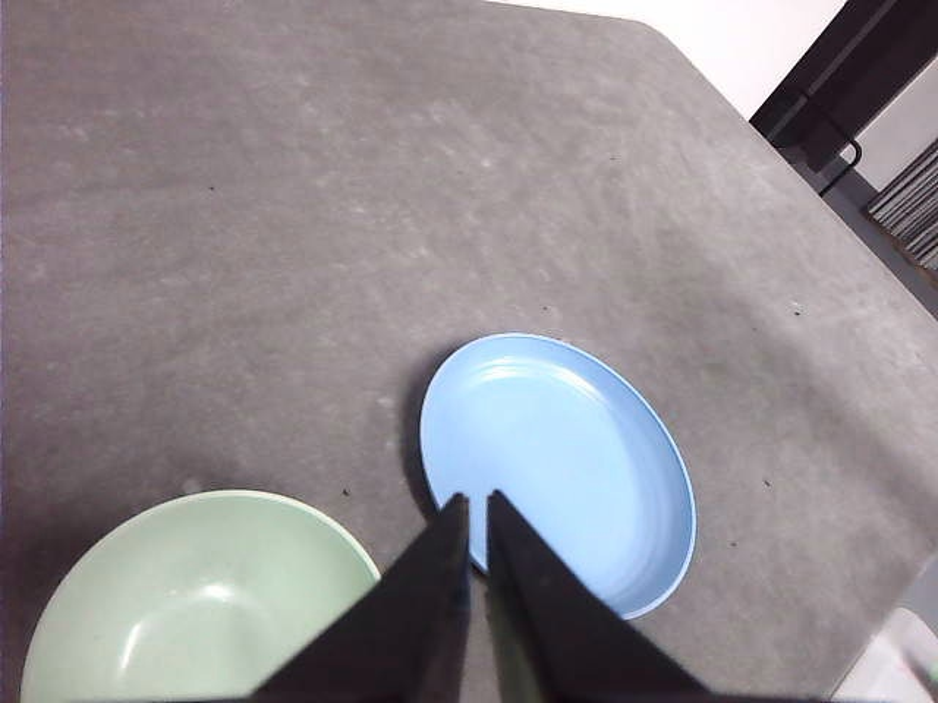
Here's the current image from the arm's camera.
How far away from the fingertips is the blue plate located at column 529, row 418?

34.1 centimetres.

displacement to the green bowl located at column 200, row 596, fingertip origin, gripper axes

Left: 13.1 centimetres; down: 14.5 centimetres; forward: 14.7 centimetres.

